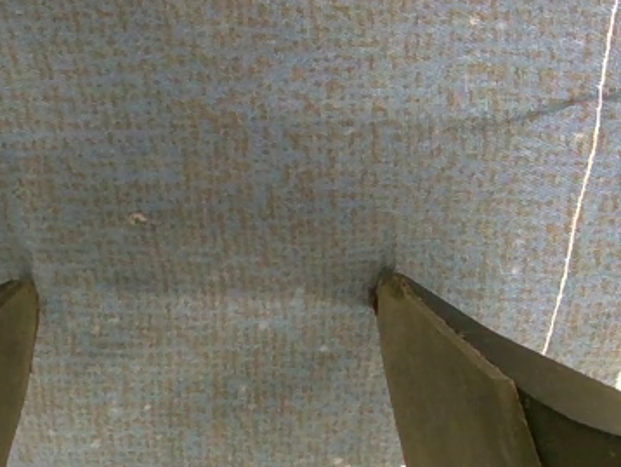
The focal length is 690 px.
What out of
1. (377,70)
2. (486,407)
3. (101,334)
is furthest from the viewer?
(101,334)

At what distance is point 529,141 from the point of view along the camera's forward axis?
0.142 metres

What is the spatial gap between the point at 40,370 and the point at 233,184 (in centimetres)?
6.5

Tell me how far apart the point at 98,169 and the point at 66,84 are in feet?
0.060

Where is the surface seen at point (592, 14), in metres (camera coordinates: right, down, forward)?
(0.052, -0.041, 0.132)

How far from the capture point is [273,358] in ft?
0.525

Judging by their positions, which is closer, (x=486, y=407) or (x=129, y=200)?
(x=486, y=407)

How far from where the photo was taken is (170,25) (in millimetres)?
124

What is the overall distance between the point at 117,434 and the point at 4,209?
64 mm

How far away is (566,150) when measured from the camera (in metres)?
0.143

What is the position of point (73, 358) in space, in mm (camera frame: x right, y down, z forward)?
(-55, 29, 155)

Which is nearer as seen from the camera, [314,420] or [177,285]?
[177,285]

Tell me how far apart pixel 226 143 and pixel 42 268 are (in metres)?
0.049

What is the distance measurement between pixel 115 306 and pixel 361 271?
5.5cm

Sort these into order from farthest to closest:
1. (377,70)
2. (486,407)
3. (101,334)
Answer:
(101,334)
(377,70)
(486,407)

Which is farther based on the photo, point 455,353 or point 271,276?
point 271,276

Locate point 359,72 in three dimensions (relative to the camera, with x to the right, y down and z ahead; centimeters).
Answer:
(0.9, -3.1, 13.2)

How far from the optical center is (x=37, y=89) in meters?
0.126

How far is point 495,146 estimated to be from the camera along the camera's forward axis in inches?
5.57

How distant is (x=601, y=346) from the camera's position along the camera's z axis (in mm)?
167

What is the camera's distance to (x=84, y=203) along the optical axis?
5.43 inches

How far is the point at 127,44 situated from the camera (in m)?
0.124
